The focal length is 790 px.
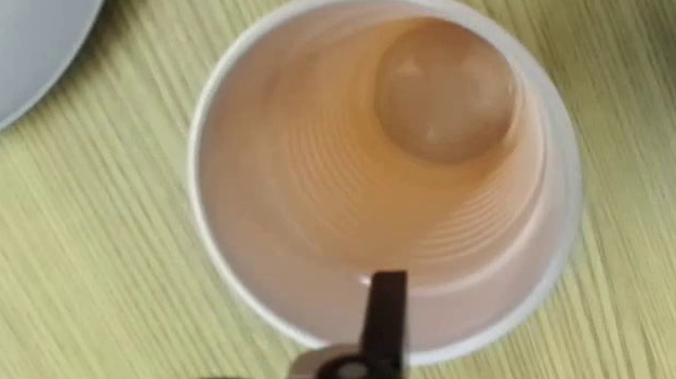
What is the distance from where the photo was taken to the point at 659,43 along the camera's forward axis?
0.264 m

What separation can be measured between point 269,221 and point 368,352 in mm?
80

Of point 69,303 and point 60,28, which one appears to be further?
point 69,303

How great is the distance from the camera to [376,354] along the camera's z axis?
0.127 metres

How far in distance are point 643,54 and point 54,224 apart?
0.786ft

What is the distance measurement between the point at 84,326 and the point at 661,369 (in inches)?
9.35

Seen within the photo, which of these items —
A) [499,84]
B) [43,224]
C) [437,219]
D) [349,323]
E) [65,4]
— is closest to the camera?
[349,323]

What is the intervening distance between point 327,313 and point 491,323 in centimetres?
3.9

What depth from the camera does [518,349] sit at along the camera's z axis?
0.996 ft

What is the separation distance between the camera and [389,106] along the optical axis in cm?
28.4

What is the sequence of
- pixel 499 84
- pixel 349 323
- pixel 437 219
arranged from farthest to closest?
pixel 499 84, pixel 437 219, pixel 349 323

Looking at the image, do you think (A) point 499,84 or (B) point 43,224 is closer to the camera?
(A) point 499,84

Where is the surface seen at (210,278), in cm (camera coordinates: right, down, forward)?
(-5.1, 3.6, 32.8)

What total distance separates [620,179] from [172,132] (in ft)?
0.559

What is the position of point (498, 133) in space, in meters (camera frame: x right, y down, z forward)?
(0.057, -0.020, 0.279)

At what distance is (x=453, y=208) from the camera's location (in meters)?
0.253

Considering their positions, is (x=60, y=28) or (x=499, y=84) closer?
(x=499, y=84)

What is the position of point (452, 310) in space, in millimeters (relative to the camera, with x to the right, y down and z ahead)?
(29, 31, 197)

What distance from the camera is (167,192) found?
324 mm

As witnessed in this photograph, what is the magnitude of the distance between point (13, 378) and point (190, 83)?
16.0cm

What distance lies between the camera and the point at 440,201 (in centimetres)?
25.9

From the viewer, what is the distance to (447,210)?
25.4 centimetres

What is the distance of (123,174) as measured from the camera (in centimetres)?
32.7
